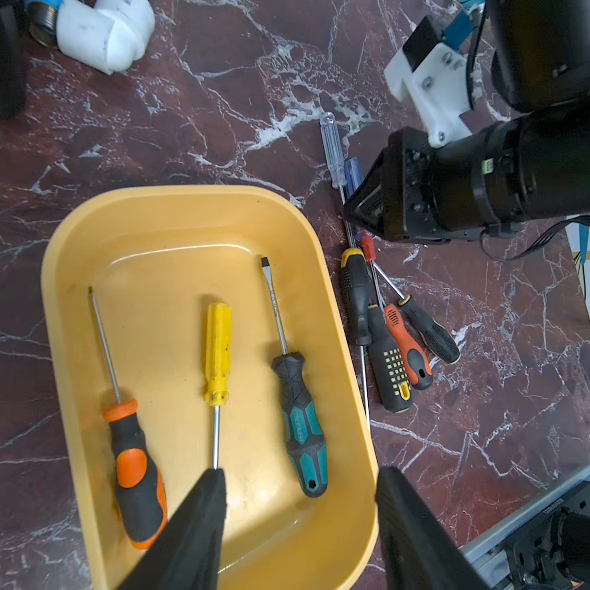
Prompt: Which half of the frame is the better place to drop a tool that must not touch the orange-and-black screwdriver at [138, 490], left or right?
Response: right

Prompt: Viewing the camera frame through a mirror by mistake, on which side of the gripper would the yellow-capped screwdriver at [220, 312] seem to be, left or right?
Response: right

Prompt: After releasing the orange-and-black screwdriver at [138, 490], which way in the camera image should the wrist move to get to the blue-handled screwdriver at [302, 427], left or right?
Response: right

